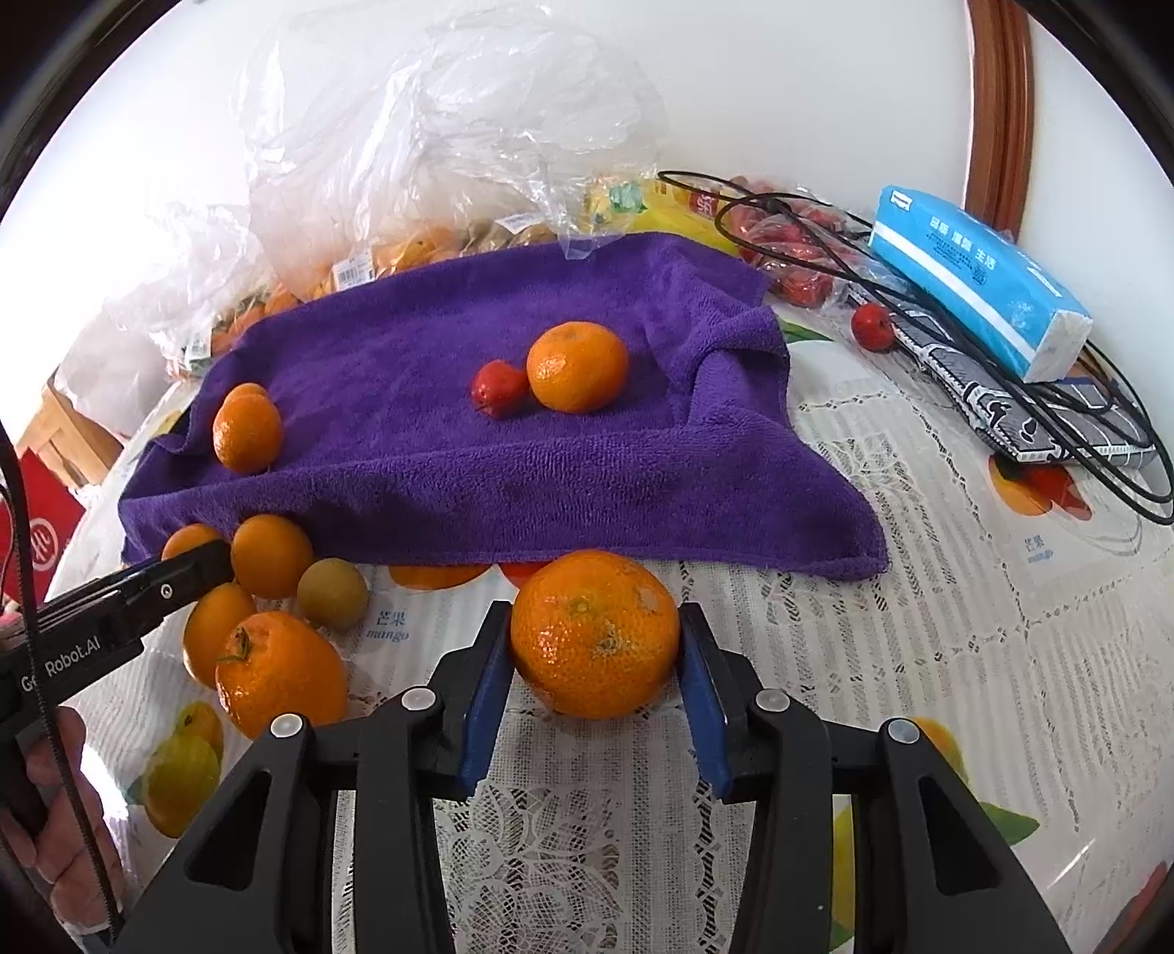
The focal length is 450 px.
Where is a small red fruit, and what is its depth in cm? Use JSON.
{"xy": [499, 392], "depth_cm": 17.8}
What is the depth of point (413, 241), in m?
0.309
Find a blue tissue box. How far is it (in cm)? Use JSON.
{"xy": [943, 246], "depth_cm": 18.1}
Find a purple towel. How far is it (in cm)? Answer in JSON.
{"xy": [389, 468], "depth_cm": 13.1}
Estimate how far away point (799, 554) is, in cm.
12.9
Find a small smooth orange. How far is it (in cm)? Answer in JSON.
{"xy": [577, 369], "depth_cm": 16.8}
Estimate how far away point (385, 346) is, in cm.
26.3
